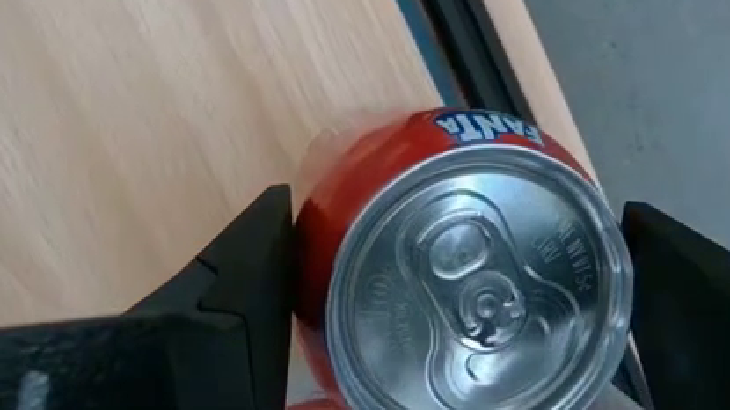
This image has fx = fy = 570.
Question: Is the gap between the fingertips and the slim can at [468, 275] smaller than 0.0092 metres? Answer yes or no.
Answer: no

